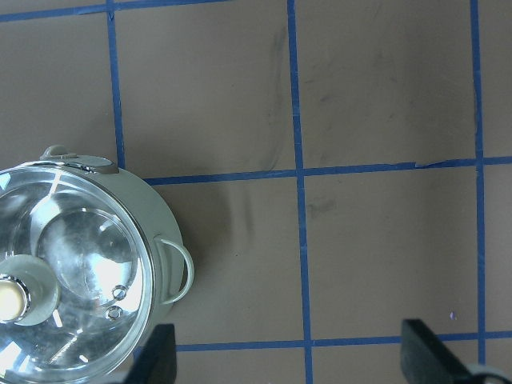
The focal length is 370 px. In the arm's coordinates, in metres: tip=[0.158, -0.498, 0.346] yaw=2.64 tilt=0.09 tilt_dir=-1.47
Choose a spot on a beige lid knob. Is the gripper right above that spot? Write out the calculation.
Beige lid knob: at (13, 298)
Going straight down, the gripper lands at: (281, 230)
Error right in the picture ≈ -0.235 m
Error up in the picture ≈ -0.033 m
Picture right, in the arm's axes = (cos(yaw), sin(yaw)) = (cos(2.64), sin(2.64)) = (-0.877, 0.481)
Picture up, in the arm's axes = (-sin(yaw), cos(yaw)) = (-0.481, -0.877)
Move = error right × picture right + error up × picture up = -0.235 × (-0.877, 0.481) + (-0.033) × (-0.481, -0.877) = (0.222, -0.084) m
New position = tip + move = (0.158, -0.498) + (0.222, -0.084) = (0.380, -0.582) m
Length of the move = √(0.222² + (-0.084)²) = 0.237 m
Lined up (within 0.02 m)? 0.237 ≥ 0.02, so no
